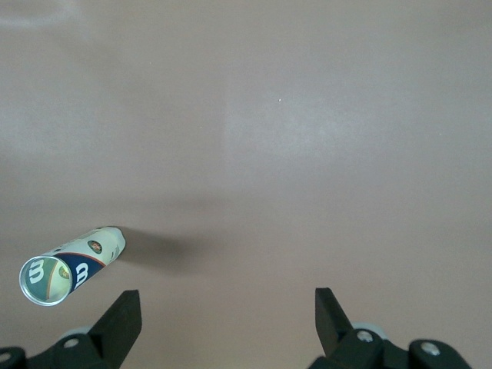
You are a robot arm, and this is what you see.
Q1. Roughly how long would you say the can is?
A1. 19.4 cm

